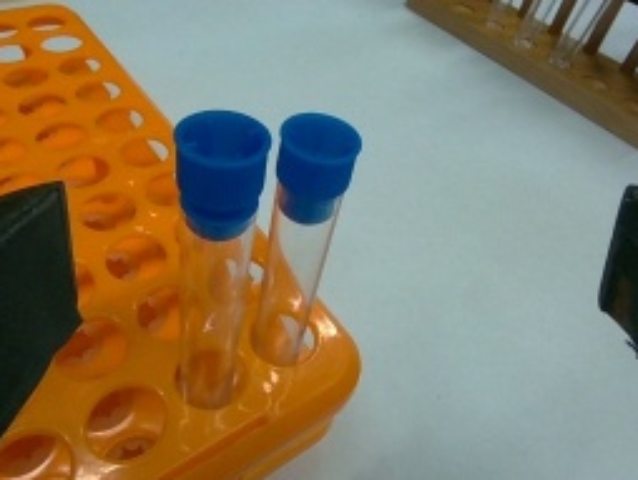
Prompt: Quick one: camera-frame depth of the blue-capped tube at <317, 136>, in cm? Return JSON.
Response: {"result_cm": 11.2}

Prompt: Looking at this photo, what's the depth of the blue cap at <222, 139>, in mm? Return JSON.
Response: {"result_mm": 95}

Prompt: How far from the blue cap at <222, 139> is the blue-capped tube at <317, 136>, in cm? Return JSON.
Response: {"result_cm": 2.4}

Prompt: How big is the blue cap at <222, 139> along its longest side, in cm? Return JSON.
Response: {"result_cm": 2.3}

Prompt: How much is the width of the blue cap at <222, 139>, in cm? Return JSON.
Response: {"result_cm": 1.5}

